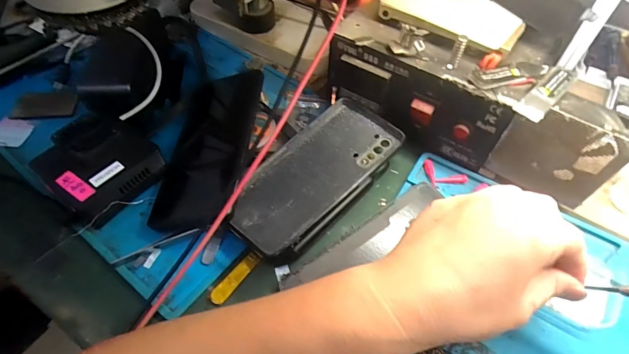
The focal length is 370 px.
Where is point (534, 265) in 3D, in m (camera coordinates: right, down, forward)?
(0.111, 0.045, 0.187)

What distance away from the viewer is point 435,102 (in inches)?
11.96

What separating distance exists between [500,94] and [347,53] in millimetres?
128

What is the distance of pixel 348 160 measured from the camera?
31.6cm

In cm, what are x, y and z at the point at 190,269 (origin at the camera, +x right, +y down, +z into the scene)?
(-9.1, 6.8, 27.2)

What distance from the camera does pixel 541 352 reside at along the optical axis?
0.816ft

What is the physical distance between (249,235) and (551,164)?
9.79 inches

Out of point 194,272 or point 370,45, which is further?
point 370,45

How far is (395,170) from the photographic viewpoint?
13.35 inches

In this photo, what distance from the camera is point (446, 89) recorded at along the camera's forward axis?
0.289m

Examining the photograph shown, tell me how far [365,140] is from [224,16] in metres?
0.241

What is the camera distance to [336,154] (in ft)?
1.053

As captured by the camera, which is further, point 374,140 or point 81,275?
point 374,140

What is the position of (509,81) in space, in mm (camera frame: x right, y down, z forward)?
(148, -73, 281)

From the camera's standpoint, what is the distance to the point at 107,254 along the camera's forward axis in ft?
0.906

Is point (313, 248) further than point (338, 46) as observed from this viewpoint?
No

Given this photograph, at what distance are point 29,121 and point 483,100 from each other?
1.343 feet

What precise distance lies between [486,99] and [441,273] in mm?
151

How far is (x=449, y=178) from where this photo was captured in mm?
328

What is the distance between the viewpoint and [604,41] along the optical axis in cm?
43.5

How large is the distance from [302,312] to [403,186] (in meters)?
0.171
